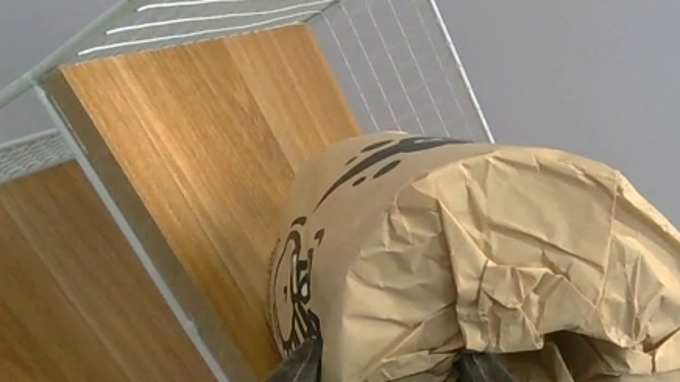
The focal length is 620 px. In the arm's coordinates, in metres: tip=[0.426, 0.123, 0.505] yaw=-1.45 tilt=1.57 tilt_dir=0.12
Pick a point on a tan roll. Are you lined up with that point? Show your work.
Tan roll: at (521, 262)
Spot straight below the gripper: (391, 347)
Error right in the picture ~ -0.010 m (measured parallel to the ground, though from here the point appears right of the landing spot)
Error up in the picture ~ 0.002 m
Picture right, in the arm's axes = (cos(yaw), sin(yaw)) = (cos(-1.45), sin(-1.45)) = (0.121, -0.993)
Picture up, in the arm's axes = (-sin(yaw), cos(yaw)) = (0.993, 0.121)
Move = error right * picture right + error up * picture up = -0.010 * (0.121, -0.993) + 0.002 * (0.993, 0.121) = (0.001, 0.010) m
Goal = tip + move = (0.426, 0.123) + (0.001, 0.010) = (0.427, 0.133) m
Length of the move = sqrt(0.001**2 + 0.010**2) = 0.010 m
Lined up (within 0.02 m)? 0.010 < 0.02, so yes
